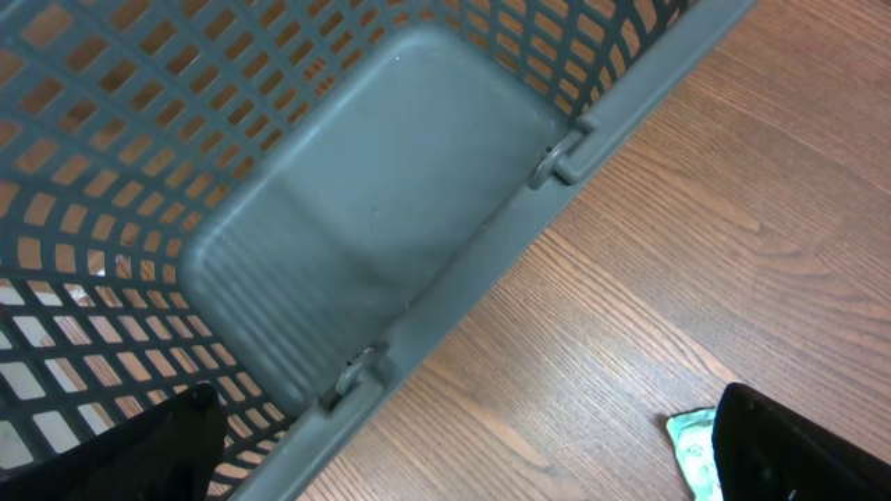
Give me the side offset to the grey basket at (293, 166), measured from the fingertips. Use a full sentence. The lateral offset of the grey basket at (293, 166) from the gripper fingertips is 6.1 in to the left.
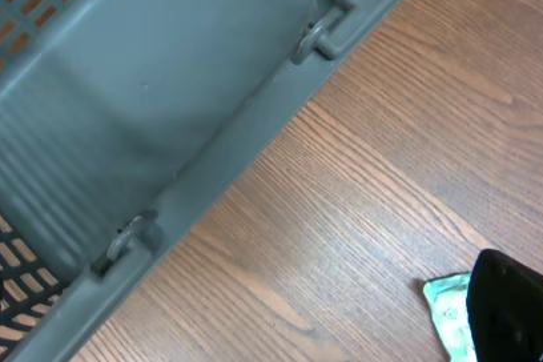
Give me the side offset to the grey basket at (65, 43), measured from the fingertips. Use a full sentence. The lateral offset of the grey basket at (65, 43) from the gripper fingertips is 6.1 in to the left.
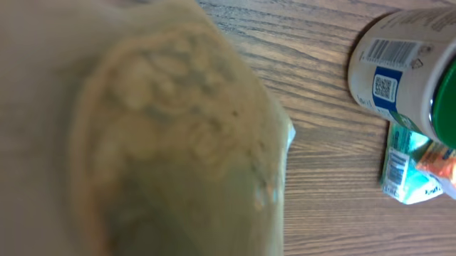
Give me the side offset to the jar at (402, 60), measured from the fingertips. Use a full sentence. The lateral offset of the jar at (402, 60) from the gripper fingertips is 3.5 in to the right.
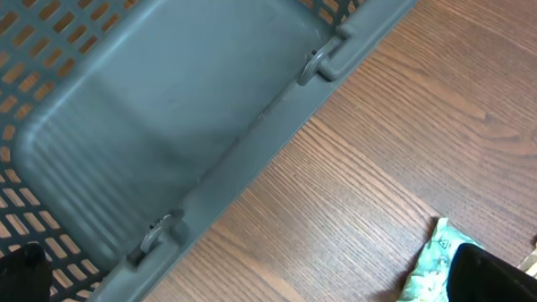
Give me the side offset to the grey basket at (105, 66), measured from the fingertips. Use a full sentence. The lateral offset of the grey basket at (105, 66) from the gripper fingertips is 6.1 in to the left.
